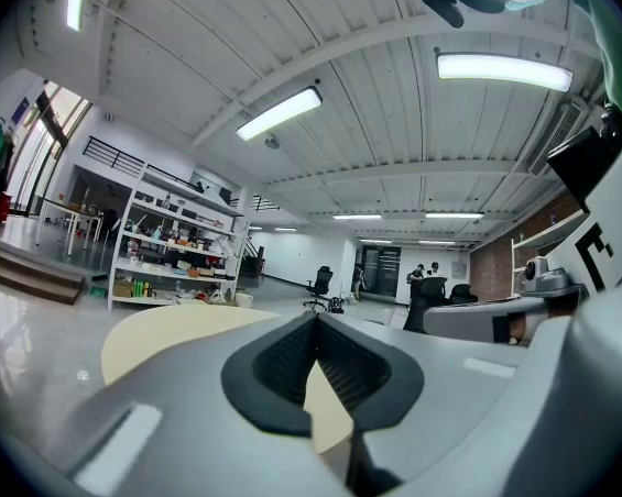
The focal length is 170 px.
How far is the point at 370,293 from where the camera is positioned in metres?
5.92

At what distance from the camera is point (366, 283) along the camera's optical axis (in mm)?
6043

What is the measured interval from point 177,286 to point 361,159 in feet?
12.21

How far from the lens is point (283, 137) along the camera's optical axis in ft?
7.09

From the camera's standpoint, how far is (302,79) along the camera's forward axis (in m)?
1.19

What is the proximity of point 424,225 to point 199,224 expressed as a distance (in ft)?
18.75

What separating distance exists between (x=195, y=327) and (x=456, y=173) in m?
3.17

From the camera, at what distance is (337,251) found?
5487mm

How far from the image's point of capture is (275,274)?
250.73 inches

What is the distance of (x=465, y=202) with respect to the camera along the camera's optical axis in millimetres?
2737

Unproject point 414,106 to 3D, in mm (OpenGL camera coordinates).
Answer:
(1114, 1496, -1213)

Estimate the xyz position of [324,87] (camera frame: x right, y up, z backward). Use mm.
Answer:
(134, 1655, -1250)

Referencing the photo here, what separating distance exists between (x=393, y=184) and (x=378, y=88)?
1968 mm

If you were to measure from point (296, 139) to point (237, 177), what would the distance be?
1.70 meters

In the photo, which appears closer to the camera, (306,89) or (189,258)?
(306,89)

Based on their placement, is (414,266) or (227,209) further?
(414,266)

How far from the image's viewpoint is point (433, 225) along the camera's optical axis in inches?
172.21

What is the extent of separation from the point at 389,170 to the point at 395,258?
4.22m

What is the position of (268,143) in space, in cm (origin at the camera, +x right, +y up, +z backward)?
(-54.2, 130.1, -178.8)

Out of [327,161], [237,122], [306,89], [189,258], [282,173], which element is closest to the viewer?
[306,89]

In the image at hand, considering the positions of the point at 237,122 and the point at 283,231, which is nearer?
the point at 237,122

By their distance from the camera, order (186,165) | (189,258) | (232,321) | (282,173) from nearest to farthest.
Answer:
(232,321) < (282,173) < (189,258) < (186,165)

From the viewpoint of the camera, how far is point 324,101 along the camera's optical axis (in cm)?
143.7
